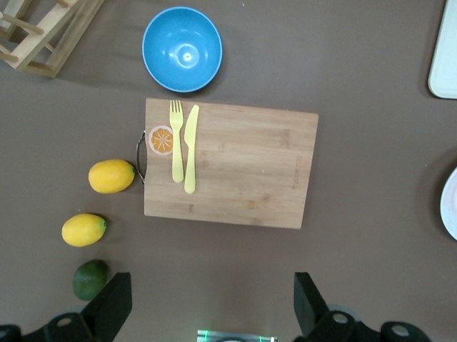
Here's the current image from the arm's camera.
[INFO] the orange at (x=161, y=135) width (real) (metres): 0.05
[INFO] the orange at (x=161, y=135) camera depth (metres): 0.53
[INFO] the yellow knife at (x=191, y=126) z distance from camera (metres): 0.53
